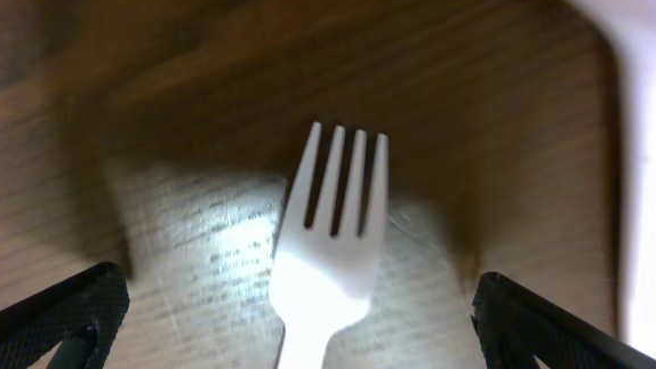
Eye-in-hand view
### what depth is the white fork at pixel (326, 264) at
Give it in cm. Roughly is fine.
About 10 centimeters from the camera.

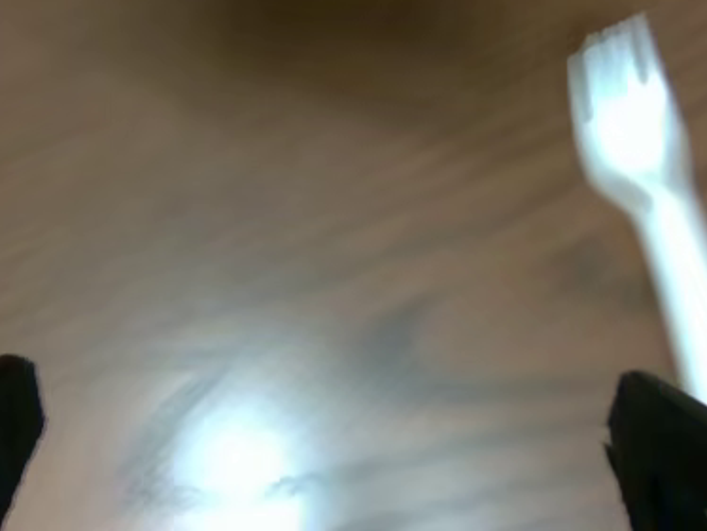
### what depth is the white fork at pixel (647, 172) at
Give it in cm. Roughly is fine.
About 21 centimeters from the camera.

